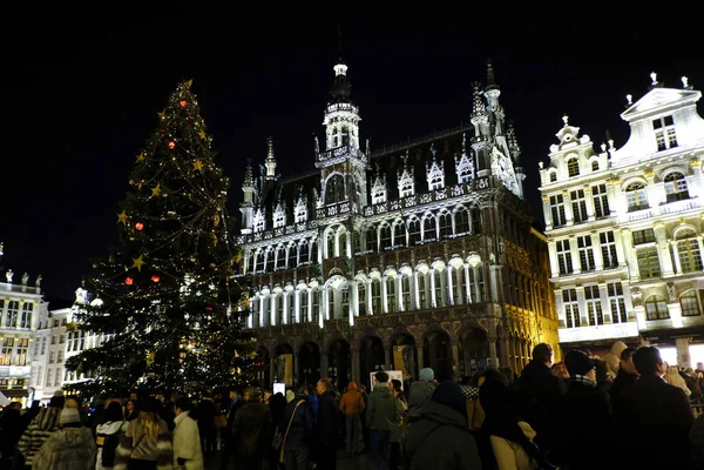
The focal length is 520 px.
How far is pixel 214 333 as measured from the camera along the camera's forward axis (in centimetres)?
1487

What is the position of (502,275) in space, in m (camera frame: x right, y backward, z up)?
(9.89, -34.00, -2.66)

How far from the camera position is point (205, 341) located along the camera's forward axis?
14812 mm

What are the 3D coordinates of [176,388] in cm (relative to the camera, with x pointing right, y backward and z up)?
(-476, -1406, -416)

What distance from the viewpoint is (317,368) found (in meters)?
40.7

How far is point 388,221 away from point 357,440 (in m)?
28.4

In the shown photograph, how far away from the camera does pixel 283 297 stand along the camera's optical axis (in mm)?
43156

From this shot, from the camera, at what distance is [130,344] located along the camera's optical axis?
560 inches

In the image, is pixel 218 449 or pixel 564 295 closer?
pixel 218 449

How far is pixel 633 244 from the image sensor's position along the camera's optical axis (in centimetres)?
2964

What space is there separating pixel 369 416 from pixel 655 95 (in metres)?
28.4

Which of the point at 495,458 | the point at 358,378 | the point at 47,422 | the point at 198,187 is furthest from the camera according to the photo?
the point at 358,378

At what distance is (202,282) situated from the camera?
15141 mm

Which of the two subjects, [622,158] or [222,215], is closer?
[222,215]

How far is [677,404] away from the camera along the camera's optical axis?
17.1 feet

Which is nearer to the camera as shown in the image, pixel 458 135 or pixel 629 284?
pixel 629 284

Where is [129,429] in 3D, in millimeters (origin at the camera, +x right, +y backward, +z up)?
(-3158, -7359, -2758)

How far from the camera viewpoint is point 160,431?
24.1ft

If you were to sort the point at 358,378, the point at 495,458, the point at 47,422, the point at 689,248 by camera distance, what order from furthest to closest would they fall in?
1. the point at 358,378
2. the point at 689,248
3. the point at 47,422
4. the point at 495,458

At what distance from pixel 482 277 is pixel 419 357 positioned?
6.72m

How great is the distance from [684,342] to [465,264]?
1295 cm

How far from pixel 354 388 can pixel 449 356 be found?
24.0 meters

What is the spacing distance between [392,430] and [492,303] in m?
23.3
